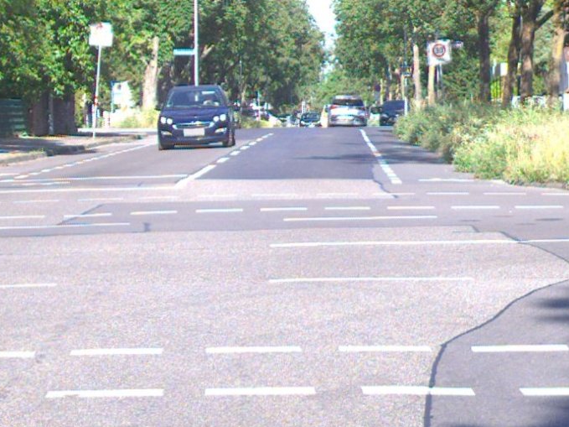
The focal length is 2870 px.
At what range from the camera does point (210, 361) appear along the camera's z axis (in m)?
14.8

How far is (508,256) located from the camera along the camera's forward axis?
22.8 meters

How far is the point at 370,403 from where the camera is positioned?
41.9ft

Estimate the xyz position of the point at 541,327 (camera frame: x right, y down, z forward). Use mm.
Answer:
(1480, 650, 16490)

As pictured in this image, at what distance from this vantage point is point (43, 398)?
13.4 m

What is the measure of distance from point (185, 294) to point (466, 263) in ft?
11.3

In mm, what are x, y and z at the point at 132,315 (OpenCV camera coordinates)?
(-933, 621, 17712)

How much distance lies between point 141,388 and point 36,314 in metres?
4.25

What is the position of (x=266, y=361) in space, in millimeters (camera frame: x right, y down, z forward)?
(-91, 747, 14691)

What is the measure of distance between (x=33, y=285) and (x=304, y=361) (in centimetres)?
594

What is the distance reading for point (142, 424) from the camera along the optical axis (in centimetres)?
1218

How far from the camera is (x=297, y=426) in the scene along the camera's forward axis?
39.2ft

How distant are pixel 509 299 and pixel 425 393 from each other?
5.34 m

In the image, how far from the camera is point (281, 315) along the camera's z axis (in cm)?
1732

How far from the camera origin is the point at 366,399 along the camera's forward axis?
13.0m

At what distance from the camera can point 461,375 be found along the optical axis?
546 inches
